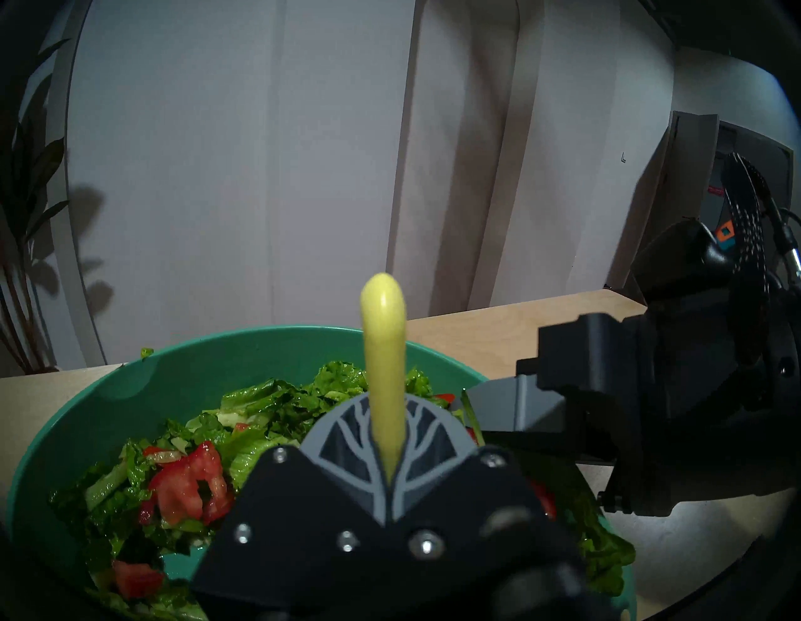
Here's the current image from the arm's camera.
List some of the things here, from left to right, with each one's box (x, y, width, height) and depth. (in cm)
red tomato piece: [138, 495, 18, 30]; 11.9 cm
red tomato piece: [148, 458, 54, 68]; 12.5 cm
red tomato piece: [188, 441, 44, 84]; 13.1 cm
green lettuce leaf: [190, 413, 41, 33]; 16.1 cm
green lettuce leaf: [216, 427, 50, 43]; 15.1 cm
green lettuce leaf: [220, 378, 60, 34]; 18.1 cm
green lettuce leaf: [227, 434, 64, 58]; 14.1 cm
green lettuce leaf: [304, 361, 64, 36]; 19.7 cm

